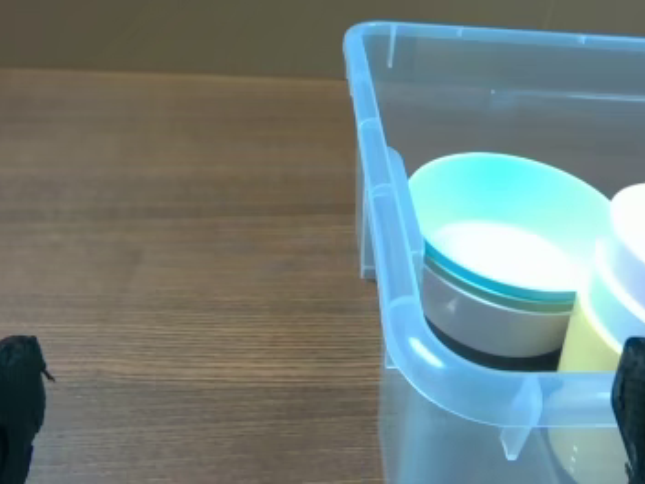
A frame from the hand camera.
Prompt: Relative to the hand, does the container at pixel 627,109 fall on the left or right?
Response: Right

Prompt: How far ahead, along the approach direction, is the container at pixel 627,109 from the gripper fingers?
Response: 29.7cm

